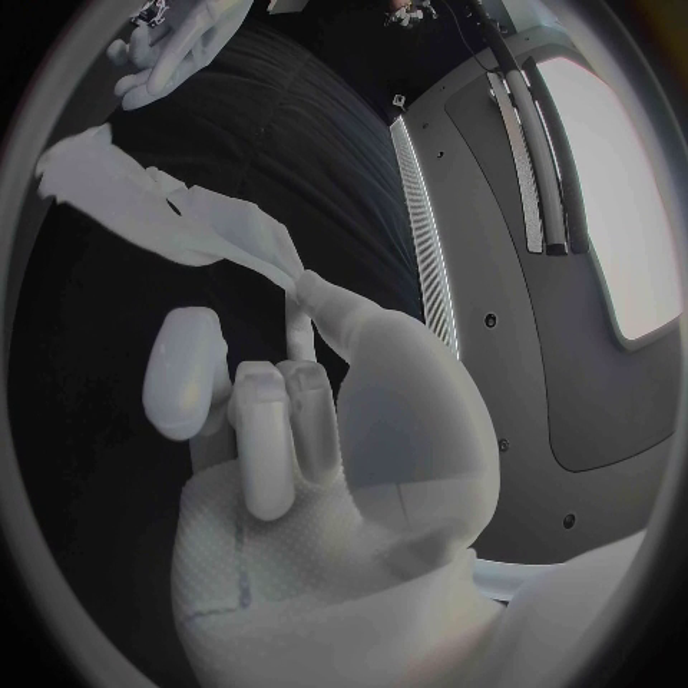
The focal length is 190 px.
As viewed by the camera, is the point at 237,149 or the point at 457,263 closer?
the point at 237,149

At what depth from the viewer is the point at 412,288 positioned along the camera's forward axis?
4.095 feet

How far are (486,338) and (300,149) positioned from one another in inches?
56.25

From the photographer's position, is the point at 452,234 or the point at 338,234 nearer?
the point at 338,234

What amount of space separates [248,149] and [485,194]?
1.639 m

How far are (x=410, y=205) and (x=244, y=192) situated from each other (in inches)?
59.82

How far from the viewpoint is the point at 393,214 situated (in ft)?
4.210

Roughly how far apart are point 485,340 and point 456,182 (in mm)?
1139

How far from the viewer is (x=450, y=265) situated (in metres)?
1.308

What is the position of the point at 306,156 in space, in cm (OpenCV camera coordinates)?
(-15.9, -74.0, 77.5)

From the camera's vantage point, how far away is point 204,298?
0.486 m

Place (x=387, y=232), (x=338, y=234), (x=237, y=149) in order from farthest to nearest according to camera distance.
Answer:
(x=387, y=232)
(x=338, y=234)
(x=237, y=149)

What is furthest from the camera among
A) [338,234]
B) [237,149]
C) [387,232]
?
[387,232]

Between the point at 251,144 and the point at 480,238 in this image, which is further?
the point at 480,238

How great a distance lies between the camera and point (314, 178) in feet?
2.594

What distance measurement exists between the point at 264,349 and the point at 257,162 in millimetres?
598

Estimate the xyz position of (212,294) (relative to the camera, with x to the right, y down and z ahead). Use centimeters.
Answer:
(-38.0, -12.0, 50.4)

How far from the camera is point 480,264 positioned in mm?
1124

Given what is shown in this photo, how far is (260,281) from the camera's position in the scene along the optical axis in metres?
0.602

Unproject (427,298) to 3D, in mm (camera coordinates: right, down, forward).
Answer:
(659, -265, 1313)

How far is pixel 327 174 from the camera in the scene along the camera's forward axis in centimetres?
85.8

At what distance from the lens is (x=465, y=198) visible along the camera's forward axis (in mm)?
1222

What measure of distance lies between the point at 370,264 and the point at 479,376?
3.057ft
